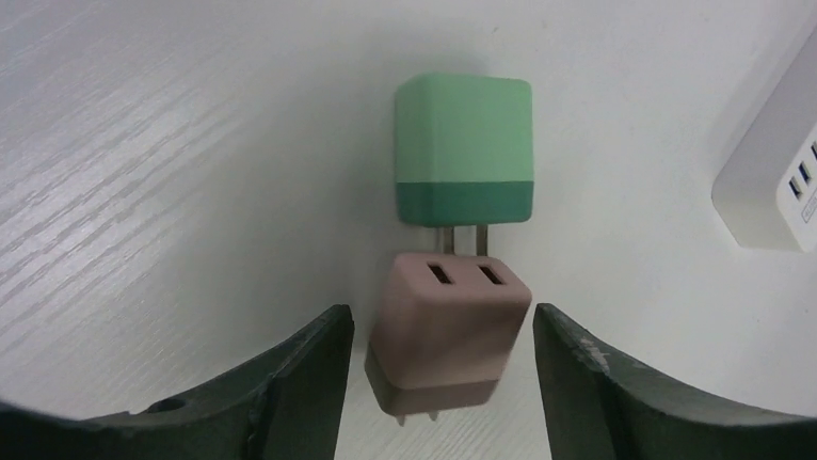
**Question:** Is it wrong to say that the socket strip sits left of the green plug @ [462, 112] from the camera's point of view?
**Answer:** yes

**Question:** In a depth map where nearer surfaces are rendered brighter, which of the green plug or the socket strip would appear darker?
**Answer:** the socket strip

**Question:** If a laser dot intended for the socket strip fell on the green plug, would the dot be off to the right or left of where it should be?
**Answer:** left

